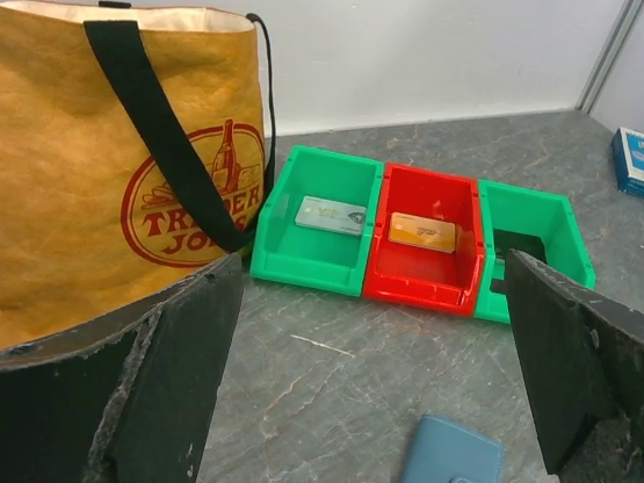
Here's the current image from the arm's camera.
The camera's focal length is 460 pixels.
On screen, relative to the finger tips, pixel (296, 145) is higher.
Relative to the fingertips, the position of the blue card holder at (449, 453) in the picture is lower.
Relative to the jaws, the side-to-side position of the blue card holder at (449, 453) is 6 centimeters to the right.
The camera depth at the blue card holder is 38 centimeters.
